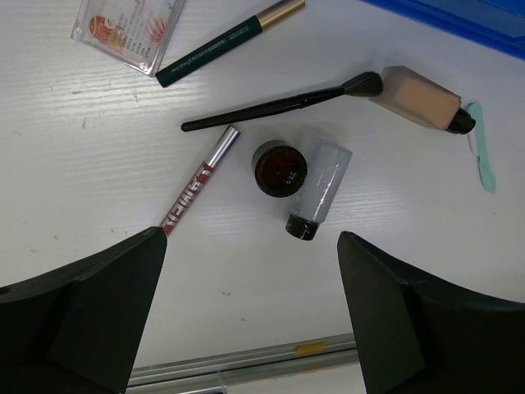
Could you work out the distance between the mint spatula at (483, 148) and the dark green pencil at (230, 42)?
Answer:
27.2 cm
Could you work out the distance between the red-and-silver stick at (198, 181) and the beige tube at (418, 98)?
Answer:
20.3 cm
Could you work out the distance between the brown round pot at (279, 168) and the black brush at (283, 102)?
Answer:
5.8 cm
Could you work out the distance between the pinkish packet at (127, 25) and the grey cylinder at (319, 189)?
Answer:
19.9 cm
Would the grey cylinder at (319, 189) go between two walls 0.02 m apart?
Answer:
No
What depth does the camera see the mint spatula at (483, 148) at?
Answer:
32.7 cm
